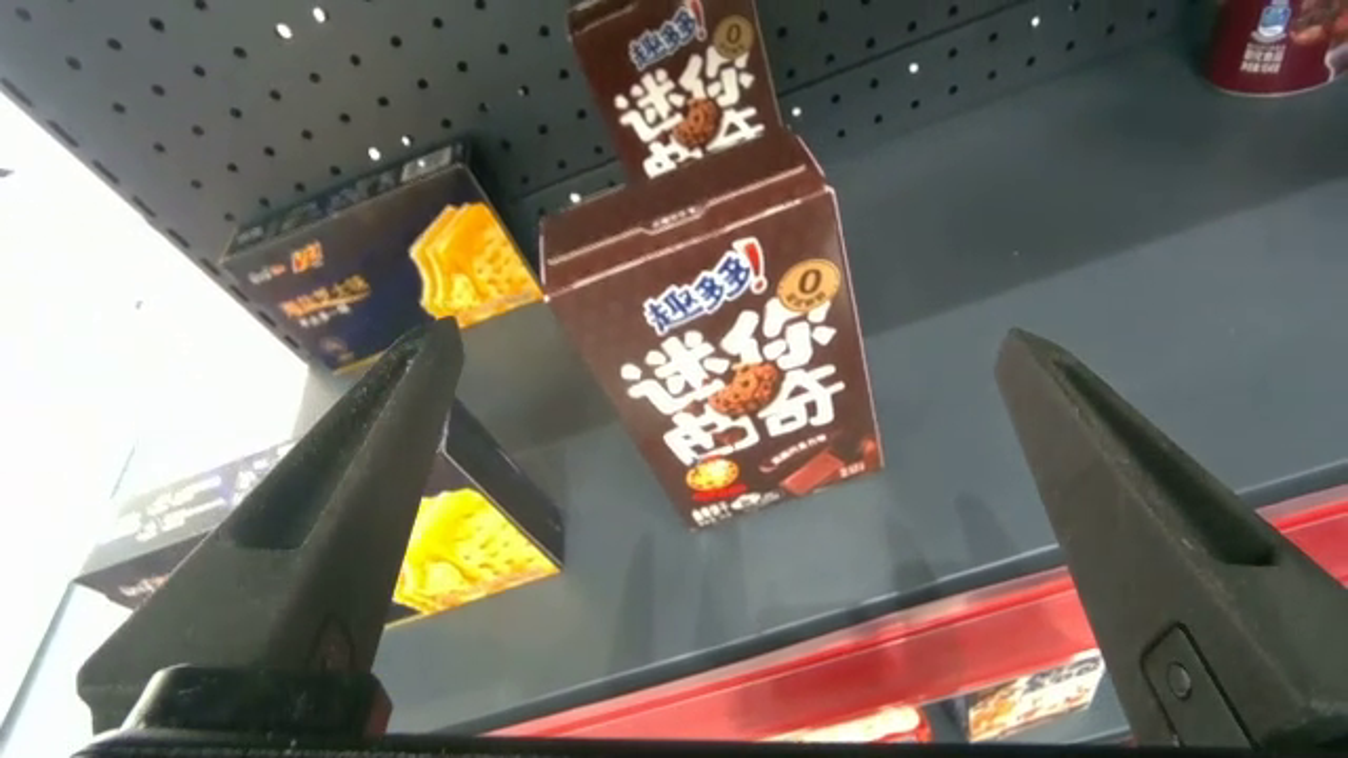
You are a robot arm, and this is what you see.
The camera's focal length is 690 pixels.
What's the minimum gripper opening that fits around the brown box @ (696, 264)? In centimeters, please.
9
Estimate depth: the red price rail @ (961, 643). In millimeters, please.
267
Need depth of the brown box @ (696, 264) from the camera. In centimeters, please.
20
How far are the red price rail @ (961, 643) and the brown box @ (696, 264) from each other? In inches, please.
7
